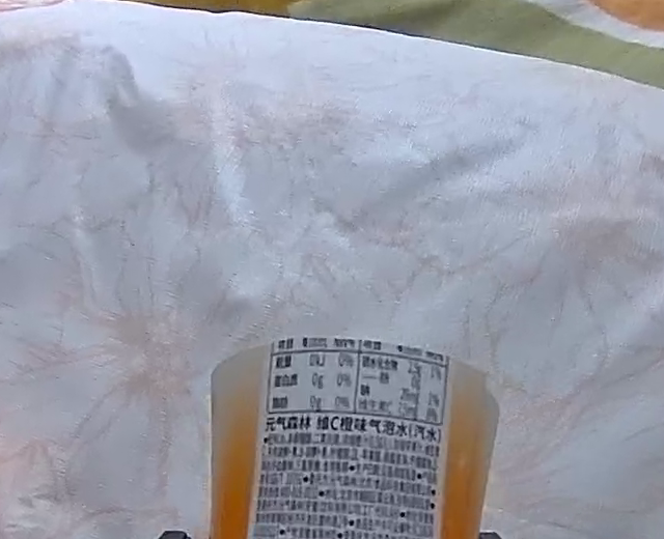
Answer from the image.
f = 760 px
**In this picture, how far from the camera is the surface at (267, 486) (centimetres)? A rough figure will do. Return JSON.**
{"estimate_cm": 11}

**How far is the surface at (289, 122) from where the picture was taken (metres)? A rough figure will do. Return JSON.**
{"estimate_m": 0.23}

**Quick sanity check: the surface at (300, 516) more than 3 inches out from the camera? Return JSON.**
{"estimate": true}

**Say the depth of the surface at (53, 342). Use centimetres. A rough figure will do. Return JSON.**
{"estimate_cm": 20}

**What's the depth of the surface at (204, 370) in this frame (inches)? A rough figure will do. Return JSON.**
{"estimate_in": 8}

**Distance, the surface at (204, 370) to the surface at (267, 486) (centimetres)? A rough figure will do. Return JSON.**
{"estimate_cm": 9}

